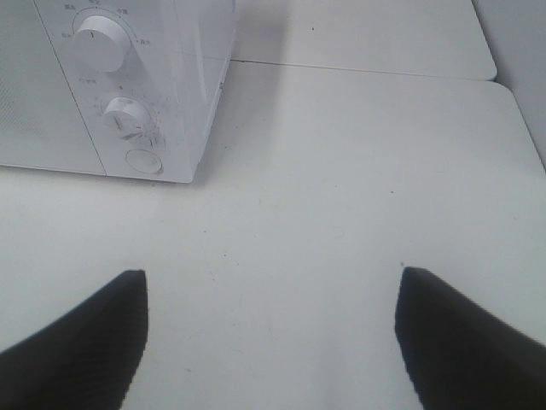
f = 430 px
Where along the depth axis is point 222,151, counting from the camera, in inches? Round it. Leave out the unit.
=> 20
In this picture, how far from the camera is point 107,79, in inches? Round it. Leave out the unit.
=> 14
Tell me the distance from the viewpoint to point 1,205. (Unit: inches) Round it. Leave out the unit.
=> 18
